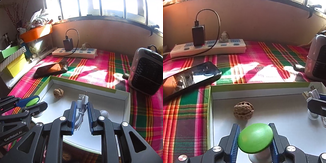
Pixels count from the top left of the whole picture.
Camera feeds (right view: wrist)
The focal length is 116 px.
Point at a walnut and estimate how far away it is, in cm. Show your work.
Location: (244, 110)
Edges: (233, 111), (254, 110)
Apparent span = √((254 − 233)² + (111 − 110)²) = 21 px
Real span ≈ 3.2 cm
Depth = focal length × real span / apparent span = 116 × 3.2 / 21 = 17.7 cm
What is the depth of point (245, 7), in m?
0.36
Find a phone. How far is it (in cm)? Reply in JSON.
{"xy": [187, 80], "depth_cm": 22.1}
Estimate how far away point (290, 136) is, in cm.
17.5
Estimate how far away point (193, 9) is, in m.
0.32
